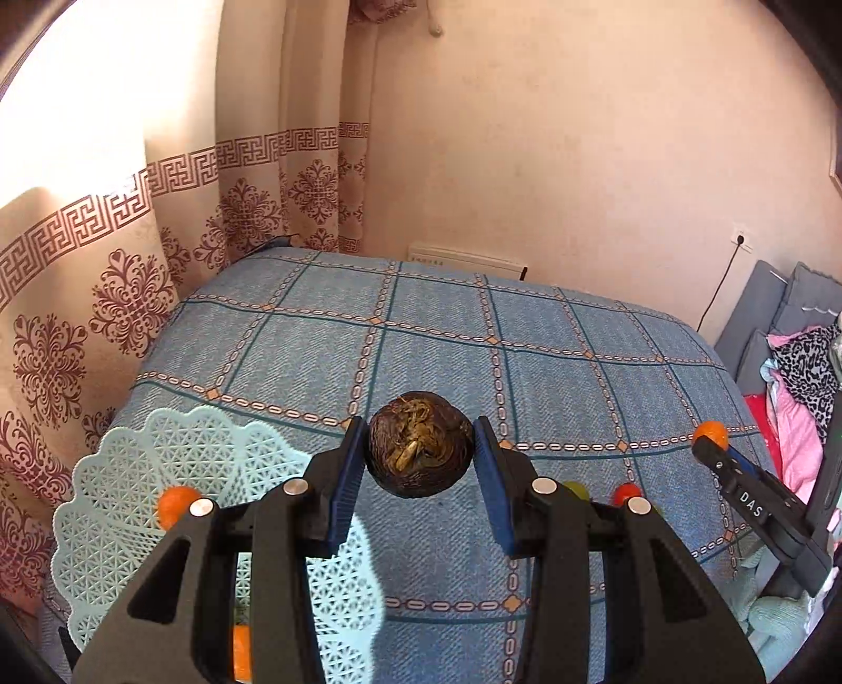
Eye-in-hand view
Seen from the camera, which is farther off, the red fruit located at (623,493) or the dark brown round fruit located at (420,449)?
red fruit
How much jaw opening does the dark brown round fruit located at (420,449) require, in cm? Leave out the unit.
3.8
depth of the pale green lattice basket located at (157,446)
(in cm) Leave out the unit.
15.9
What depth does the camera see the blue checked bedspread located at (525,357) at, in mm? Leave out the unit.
329
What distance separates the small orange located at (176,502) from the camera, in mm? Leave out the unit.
138
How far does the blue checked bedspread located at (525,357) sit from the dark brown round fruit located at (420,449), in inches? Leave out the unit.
10.2
